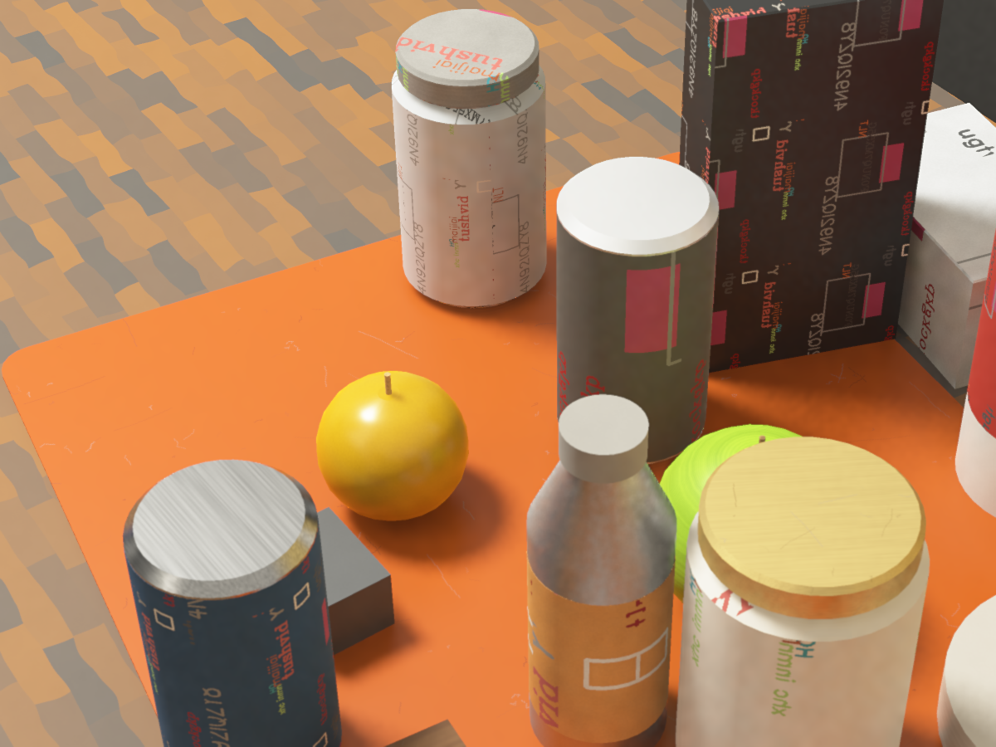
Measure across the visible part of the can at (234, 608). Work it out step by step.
Physical span ≈ 6.4 cm
Edges: (138, 619), (326, 598)
Apparent span = √((326 − 138)² + (619 − 598)²) = 189 px
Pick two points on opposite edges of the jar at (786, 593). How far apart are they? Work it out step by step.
Physical span ≈ 7.9 cm
Edges: (684, 588), (923, 602)
Apparent span = √((923 − 684)² + (602 − 588)²) = 239 px
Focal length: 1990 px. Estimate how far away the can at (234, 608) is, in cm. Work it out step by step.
Depth = focal length × physical span / apparent span = 1990 × 6.4 / 189 = 67.4 cm
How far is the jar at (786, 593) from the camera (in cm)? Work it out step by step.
Depth = focal length × physical span / apparent span = 1990 × 7.9 / 239 = 65.8 cm
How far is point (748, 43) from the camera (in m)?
0.799
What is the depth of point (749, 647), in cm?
65.4
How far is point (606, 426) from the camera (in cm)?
66.3
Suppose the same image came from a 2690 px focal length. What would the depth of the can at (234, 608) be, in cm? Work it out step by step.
Depth = focal length × physical span / apparent span = 2690 × 6.4 / 189 = 91.1 cm
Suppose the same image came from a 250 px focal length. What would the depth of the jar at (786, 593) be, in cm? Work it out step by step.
Depth = focal length × physical span / apparent span = 250 × 7.9 / 239 = 8.3 cm
